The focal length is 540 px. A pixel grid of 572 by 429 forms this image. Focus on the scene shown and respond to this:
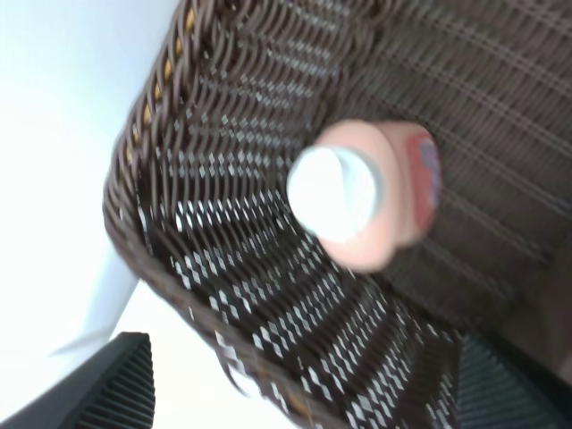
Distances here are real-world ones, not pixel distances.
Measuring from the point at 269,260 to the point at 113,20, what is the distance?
14.6 centimetres

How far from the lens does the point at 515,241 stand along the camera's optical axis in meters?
0.246

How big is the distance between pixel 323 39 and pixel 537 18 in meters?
0.090

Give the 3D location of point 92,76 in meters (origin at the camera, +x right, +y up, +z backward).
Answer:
(-0.102, 0.072, -0.290)

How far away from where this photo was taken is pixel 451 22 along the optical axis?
0.244 metres

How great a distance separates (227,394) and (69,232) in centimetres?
14.0

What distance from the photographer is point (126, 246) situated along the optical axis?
0.228 meters

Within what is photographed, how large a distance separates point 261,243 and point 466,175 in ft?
0.339

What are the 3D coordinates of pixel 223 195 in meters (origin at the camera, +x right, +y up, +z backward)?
(-0.030, 0.008, -0.265)

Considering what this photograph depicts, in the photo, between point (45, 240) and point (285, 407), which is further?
point (45, 240)

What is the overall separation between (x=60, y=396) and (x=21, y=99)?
0.737 feet

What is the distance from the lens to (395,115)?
0.262 metres

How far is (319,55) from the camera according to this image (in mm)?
251

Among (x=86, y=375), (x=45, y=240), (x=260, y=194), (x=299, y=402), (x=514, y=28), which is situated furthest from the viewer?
(x=45, y=240)

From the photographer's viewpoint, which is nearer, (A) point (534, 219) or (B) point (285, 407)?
(B) point (285, 407)

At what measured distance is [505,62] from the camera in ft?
0.780

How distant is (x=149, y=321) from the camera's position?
0.346m

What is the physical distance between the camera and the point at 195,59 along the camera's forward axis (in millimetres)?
213

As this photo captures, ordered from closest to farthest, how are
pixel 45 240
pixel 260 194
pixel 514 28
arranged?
pixel 514 28 → pixel 260 194 → pixel 45 240

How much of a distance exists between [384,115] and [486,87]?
0.047 meters

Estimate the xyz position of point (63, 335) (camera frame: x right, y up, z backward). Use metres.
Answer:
(-0.153, -0.084, -0.376)

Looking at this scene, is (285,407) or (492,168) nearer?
(285,407)

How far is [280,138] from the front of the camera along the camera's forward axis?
273mm
